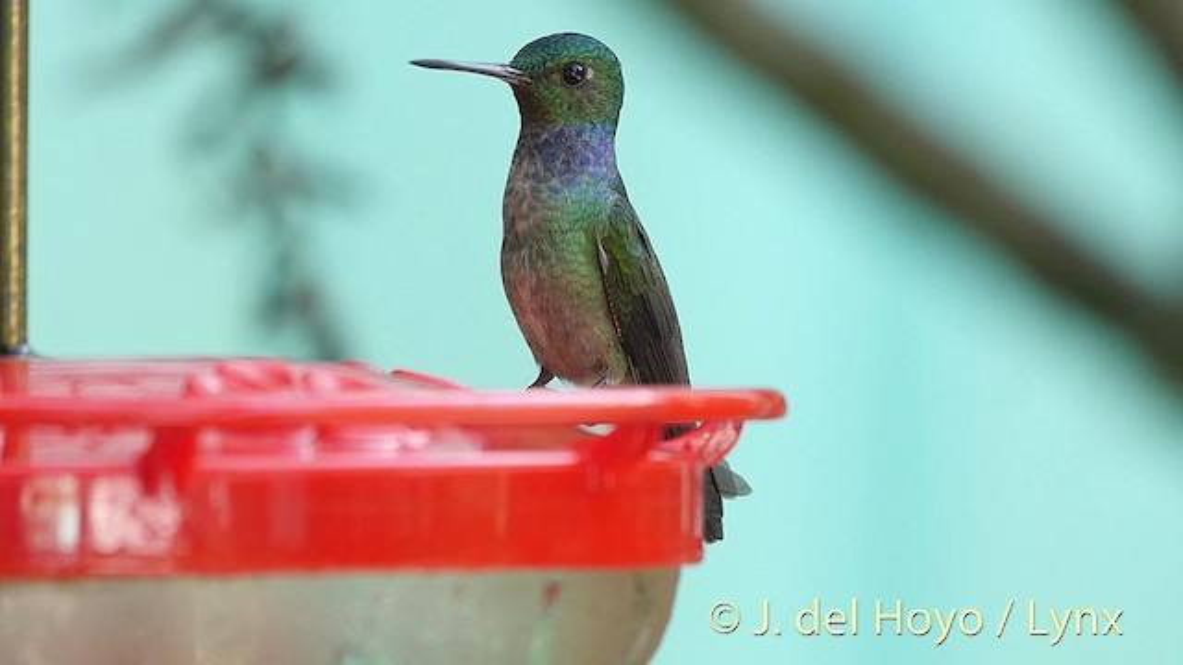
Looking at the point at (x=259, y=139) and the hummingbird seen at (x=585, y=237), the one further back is the hummingbird seen at (x=585, y=237).
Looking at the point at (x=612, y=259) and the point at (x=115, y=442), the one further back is the point at (x=612, y=259).
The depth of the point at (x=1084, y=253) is 33.9 cm.
